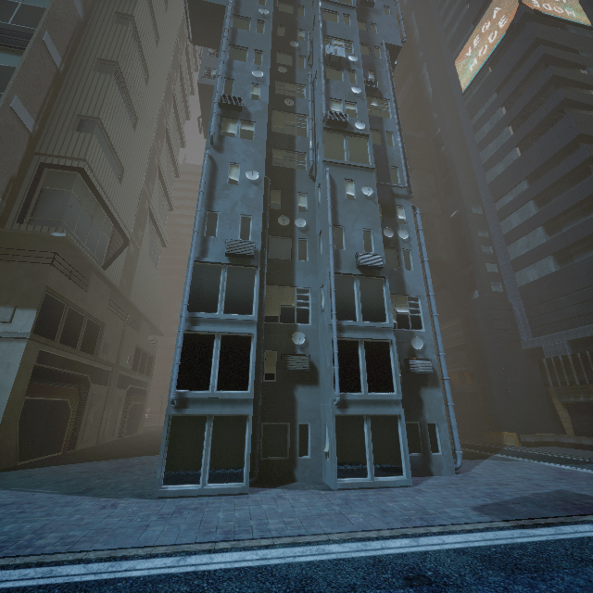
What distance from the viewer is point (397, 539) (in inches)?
266

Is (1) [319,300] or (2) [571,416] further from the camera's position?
(2) [571,416]

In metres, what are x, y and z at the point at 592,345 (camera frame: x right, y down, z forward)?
(21.29, 3.50, 21.33)

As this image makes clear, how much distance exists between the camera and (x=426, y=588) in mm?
4848

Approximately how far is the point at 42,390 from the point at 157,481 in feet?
39.1

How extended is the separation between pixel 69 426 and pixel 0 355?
7.36 meters

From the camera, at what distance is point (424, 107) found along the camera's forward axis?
39.4m

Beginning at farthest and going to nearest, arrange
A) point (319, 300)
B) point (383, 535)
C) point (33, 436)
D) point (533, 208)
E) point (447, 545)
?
point (533, 208) → point (33, 436) → point (319, 300) → point (383, 535) → point (447, 545)

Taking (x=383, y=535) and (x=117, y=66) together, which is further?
(x=117, y=66)

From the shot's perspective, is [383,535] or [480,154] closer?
[383,535]

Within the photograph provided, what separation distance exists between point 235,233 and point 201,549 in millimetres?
10915

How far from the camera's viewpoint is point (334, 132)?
1695cm

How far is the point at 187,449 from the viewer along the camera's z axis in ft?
33.7

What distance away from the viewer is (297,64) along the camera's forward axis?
20625 millimetres

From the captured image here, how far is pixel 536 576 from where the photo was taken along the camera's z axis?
520 cm

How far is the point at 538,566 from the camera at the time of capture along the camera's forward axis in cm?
554

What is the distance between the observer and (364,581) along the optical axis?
505 cm

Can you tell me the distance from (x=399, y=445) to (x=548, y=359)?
755 inches

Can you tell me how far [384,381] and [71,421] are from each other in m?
20.5

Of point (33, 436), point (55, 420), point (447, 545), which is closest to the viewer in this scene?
point (447, 545)

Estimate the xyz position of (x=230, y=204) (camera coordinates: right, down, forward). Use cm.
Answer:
(-310, -431, 1388)

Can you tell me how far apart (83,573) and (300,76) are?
25260mm

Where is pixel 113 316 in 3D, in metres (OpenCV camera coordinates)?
(-15.42, 1.68, 24.98)
